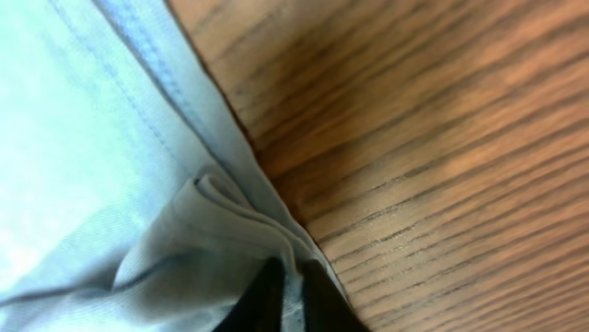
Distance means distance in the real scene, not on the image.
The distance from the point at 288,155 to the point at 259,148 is 0.3 inches.
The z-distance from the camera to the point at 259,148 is 3.5 inches.
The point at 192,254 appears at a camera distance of 3.8 inches.
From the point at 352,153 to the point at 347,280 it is 1.8 inches.
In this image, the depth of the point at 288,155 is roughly 3.5 inches.
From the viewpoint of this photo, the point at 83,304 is 4.1 inches away.
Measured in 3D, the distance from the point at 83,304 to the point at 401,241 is 4.4 inches.
